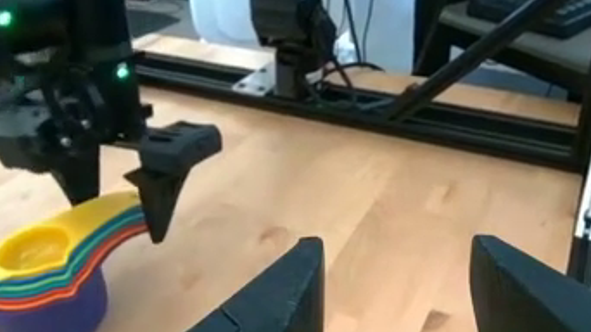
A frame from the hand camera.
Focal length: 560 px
Query: Estimate the real-world distance between the nested coloured plastic measuring cups near x=45, y=280 and the spot at pixel x=313, y=211.
Result: Around 10 inches.
Query: Compare the spot at pixel x=106, y=270 with the nested coloured plastic measuring cups near x=45, y=280: which one is closer to the camera?
Result: The nested coloured plastic measuring cups near x=45, y=280.
Query: Which object has the greater depth, the spot at pixel x=287, y=80 or the spot at pixel x=14, y=291?
Result: The spot at pixel x=287, y=80.
Query: Work out how far the spot at pixel x=66, y=37 is from the camera's viewpoint.
Result: Around 15 inches.
Query: How far into the scene is the spot at pixel x=555, y=310, counting from the camera?
Result: Around 3 inches.
Query: Measure the spot at pixel x=14, y=291 to the spot at pixel x=455, y=319, straight line.
Result: Around 12 inches.
Query: the depth at the spot at pixel x=313, y=211?
Result: Around 22 inches.
Query: From the spot at pixel x=555, y=310, how far is the spot at pixel x=106, y=270?
Result: Around 19 inches.
